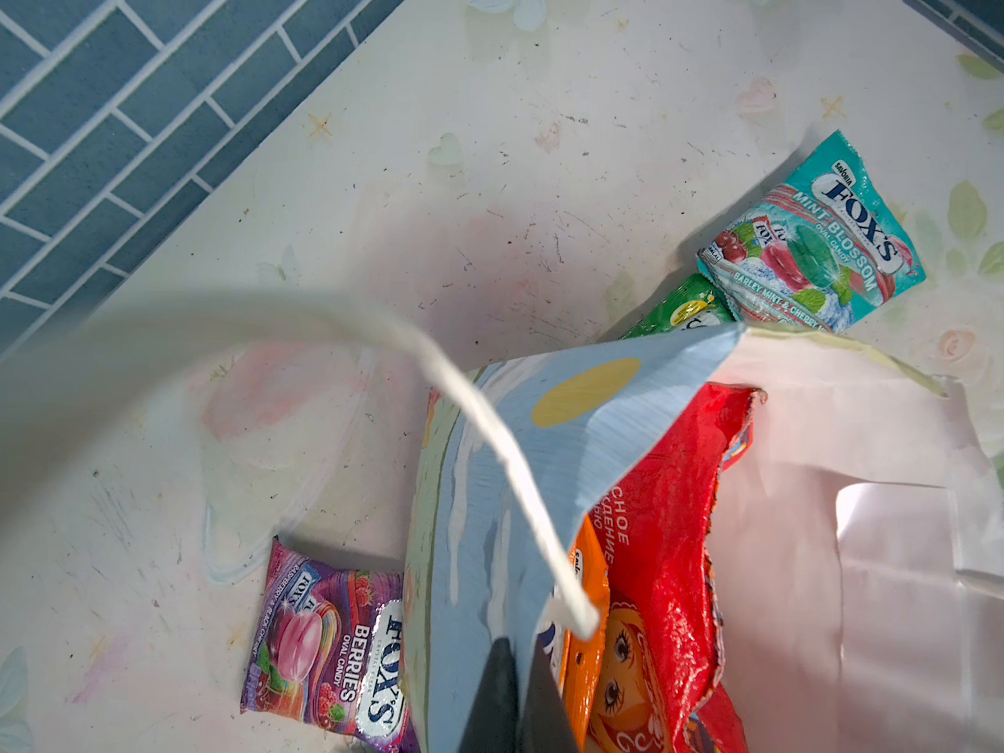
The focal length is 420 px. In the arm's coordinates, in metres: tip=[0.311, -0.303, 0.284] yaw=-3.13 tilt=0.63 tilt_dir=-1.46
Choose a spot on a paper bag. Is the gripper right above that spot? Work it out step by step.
Paper bag: pixel (858, 508)
Going straight down, the gripper lands at: (532, 527)
Error right in the picture ≈ 0.143 m
Error up in the picture ≈ 0.024 m
Picture right, in the arm's axes = (cos(yaw), sin(yaw)) = (cos(-3.13), sin(-3.13)) = (-1.000, -0.012)
Picture up, in the arm's axes = (-sin(yaw), cos(yaw)) = (0.012, -1.000)
Move = error right × picture right + error up × picture up = 0.143 × (-1.000, -0.012) + 0.024 × (0.012, -1.000) = (-0.143, -0.026) m
Target = tip + move = (0.311, -0.303) + (-0.143, -0.026) = (0.168, -0.329) m
Length of the move = √((-0.143)² + (-0.026)²) = 0.145 m
Lined up (within 0.02 m)? 0.145 ≥ 0.02, so no
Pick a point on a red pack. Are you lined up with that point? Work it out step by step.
Red pack: pixel (661, 670)
Going straight down, the gripper lands at: (532, 527)
Error right in the picture ≈ 0.057 m
Error up in the picture ≈ -0.038 m
Picture right, in the arm's axes = (cos(yaw), sin(yaw)) = (cos(-3.13), sin(-3.13)) = (-1.000, -0.012)
Picture up, in the arm's axes = (-sin(yaw), cos(yaw)) = (0.012, -1.000)
Move = error right × picture right + error up × picture up = 0.057 × (-1.000, -0.012) + (-0.038) × (0.012, -1.000) = (-0.057, 0.037) m
Target = tip + move = (0.311, -0.303) + (-0.057, 0.037) = (0.254, -0.266) m
Length of the move = √((-0.057)² + 0.037²) = 0.068 m
Lined up (within 0.02 m)? 0.068 ≥ 0.02, so no
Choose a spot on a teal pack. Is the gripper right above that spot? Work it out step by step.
Teal pack: pixel (816, 257)
Going straight down, the gripper lands at: (532, 527)
Error right in the picture ≈ 0.229 m
Error up in the picture ≈ 0.199 m
Picture right, in the arm's axes = (cos(yaw), sin(yaw)) = (cos(-3.13), sin(-3.13)) = (-1.000, -0.012)
Picture up, in the arm's axes = (-sin(yaw), cos(yaw)) = (0.012, -1.000)
Move = error right × picture right + error up × picture up = 0.229 × (-1.000, -0.012) + 0.199 × (0.012, -1.000) = (-0.227, -0.202) m
Target = tip + move = (0.311, -0.303) + (-0.227, -0.202) = (0.084, -0.505) m
Length of the move = √((-0.227)² + (-0.202)²) = 0.304 m
Lined up (within 0.02 m)? 0.304 ≥ 0.02, so no
